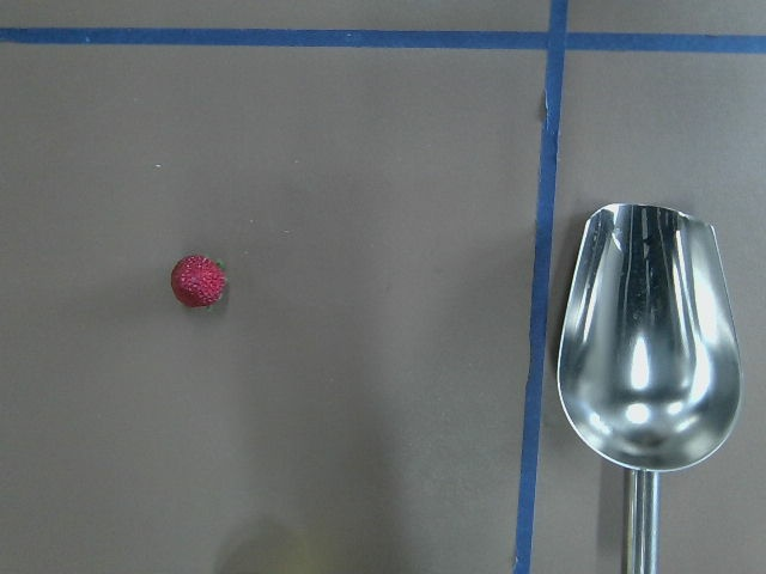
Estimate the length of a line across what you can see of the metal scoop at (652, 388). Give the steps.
Physical span ≈ 10.2 cm
Endpoints: (558, 388), (741, 388)
Apparent span = 741 - 558 = 183 px
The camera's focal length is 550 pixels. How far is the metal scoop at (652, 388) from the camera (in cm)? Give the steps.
Depth = focal length * physical span / apparent span = 550 * 10.2 / 183 = 30.7 cm
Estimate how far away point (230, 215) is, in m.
0.347
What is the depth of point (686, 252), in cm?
31.9
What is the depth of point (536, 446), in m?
0.345
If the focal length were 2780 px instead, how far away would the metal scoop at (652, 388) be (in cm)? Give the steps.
Depth = focal length * physical span / apparent span = 2780 * 10.2 / 183 = 155.0 cm
